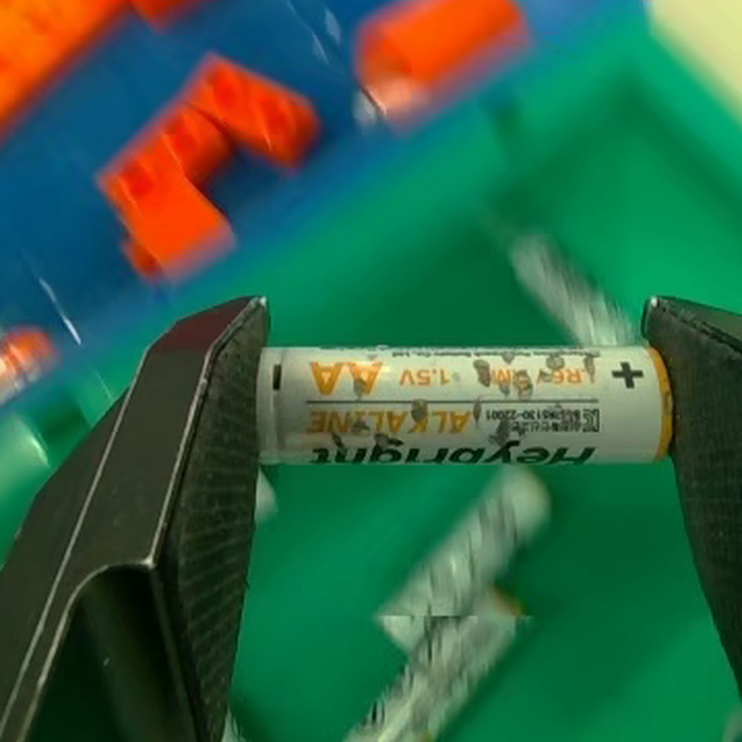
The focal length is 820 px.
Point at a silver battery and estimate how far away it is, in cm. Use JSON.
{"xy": [457, 650], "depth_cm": 17.0}
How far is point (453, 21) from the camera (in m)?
0.19
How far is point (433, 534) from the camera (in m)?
0.18
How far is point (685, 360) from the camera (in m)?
0.09
